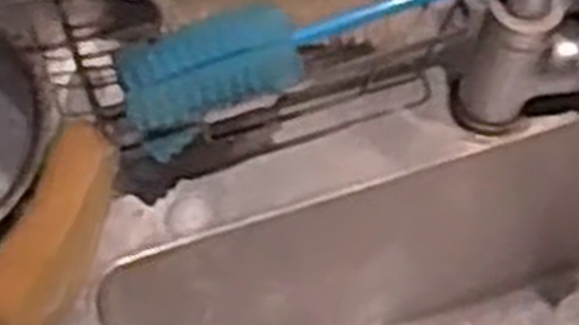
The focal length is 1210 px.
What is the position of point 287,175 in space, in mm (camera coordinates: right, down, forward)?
(-1, 7, 687)

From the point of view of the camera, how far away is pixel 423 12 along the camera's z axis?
0.69 meters

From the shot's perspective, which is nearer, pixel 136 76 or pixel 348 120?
pixel 136 76

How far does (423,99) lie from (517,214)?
0.23 m

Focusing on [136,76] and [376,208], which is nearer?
[136,76]

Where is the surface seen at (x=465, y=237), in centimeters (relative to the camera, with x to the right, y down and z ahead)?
(13.0, 5.5, 90.5)

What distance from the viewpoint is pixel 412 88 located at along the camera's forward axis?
71.8 cm

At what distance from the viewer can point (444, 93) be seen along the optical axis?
71.3 centimetres

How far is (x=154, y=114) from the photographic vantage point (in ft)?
1.95

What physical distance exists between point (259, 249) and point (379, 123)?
14.3 centimetres

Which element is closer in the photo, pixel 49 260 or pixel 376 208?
pixel 49 260

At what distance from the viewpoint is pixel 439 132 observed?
2.302ft

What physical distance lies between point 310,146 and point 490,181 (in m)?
0.23

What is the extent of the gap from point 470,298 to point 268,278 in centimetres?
19.8

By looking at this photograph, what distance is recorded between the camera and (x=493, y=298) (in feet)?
3.12

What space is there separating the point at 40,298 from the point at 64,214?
42mm

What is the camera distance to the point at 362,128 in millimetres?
700

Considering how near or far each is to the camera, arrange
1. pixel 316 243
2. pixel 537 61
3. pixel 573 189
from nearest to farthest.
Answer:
pixel 537 61 < pixel 316 243 < pixel 573 189

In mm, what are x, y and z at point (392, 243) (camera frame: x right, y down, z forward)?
(73, 58, 871)

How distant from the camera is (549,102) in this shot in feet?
2.33

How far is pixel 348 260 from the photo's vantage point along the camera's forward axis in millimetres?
851

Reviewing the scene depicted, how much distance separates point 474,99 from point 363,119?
6.6cm

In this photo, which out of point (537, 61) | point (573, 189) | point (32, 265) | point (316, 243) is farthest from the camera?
point (573, 189)
